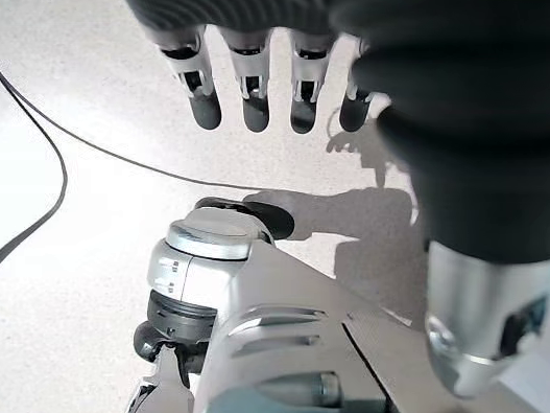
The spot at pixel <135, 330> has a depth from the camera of 594 mm.
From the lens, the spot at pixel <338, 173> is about 693 mm away.
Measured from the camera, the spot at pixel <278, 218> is 648 mm away.
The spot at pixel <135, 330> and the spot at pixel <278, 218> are 345 mm apart.
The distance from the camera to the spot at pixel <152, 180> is 609 mm.
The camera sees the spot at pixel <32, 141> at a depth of 577 mm.
